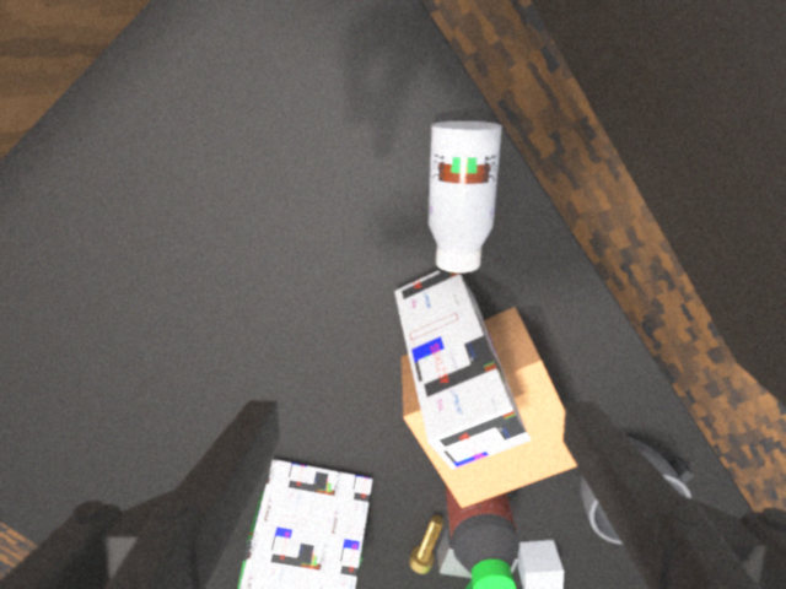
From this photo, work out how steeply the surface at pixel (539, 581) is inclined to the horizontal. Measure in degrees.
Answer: 0 degrees
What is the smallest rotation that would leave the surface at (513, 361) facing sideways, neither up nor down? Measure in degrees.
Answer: 0 degrees
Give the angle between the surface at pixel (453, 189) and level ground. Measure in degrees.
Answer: 23 degrees
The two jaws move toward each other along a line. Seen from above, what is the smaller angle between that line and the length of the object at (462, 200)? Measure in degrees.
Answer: 89 degrees
